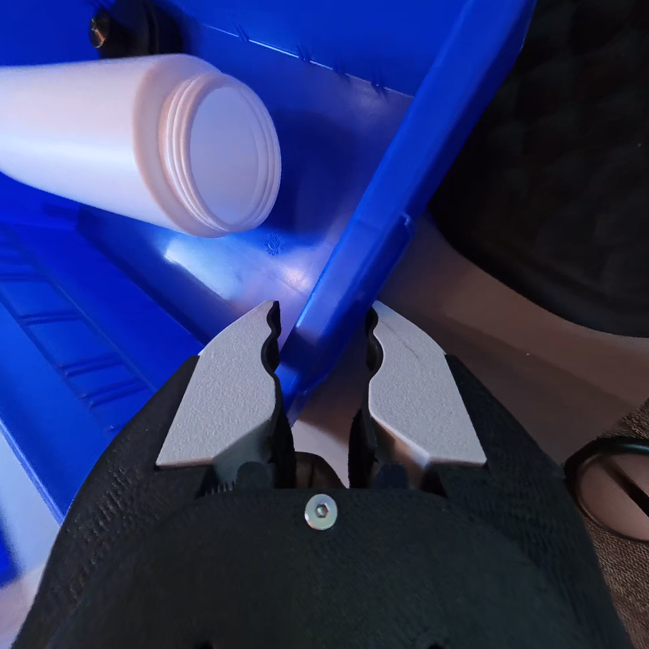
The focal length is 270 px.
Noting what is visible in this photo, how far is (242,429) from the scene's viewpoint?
6.8 centimetres

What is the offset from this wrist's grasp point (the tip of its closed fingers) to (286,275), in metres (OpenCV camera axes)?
(-0.022, -0.020, 0.020)

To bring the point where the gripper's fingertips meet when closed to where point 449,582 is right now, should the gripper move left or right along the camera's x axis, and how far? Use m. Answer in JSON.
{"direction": "right", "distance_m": 0.020}

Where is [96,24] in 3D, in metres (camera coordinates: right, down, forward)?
(-0.136, -0.180, 0.163)

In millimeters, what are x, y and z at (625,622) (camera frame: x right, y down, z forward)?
(733, 726, 664)

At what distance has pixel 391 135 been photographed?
13.1cm

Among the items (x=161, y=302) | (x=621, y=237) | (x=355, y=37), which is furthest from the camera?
(x=161, y=302)

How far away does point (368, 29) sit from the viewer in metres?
0.105

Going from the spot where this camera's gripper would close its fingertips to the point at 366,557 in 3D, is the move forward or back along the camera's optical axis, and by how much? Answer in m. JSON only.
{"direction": "back", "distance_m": 0.100}

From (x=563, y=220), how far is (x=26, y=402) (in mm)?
230

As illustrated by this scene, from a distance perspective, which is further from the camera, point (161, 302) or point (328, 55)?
point (161, 302)

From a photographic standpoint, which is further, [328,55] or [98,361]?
[98,361]

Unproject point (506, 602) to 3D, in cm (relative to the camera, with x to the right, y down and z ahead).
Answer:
(2.6, 4.0, 4.0)

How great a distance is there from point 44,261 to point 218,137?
0.616 ft

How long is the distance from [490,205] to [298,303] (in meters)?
0.103

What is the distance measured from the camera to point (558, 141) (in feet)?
0.306

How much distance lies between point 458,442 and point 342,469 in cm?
11.5

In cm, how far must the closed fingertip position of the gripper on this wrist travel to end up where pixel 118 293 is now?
16.6

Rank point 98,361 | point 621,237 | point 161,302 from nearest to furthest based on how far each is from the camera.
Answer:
1. point 621,237
2. point 98,361
3. point 161,302

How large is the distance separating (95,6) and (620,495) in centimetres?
115.0

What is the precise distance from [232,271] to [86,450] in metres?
0.118

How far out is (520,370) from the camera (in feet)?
0.392

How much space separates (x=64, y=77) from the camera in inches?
4.73

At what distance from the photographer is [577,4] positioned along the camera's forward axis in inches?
3.46

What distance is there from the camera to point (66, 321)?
6.53 inches

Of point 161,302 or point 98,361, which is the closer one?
point 98,361

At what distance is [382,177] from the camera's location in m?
0.088
